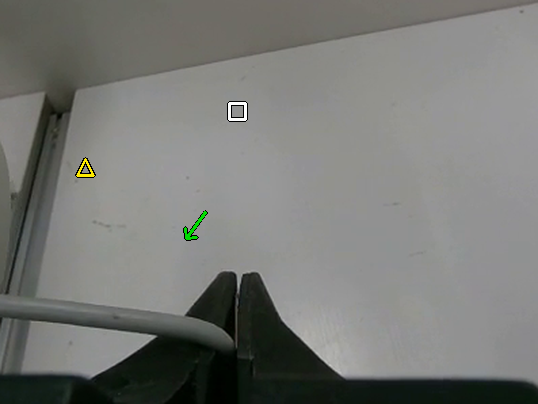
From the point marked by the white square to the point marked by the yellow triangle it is 199 mm.
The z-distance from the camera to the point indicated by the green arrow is 554 mm.
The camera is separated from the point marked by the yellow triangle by 646 mm.
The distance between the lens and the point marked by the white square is 672 mm.
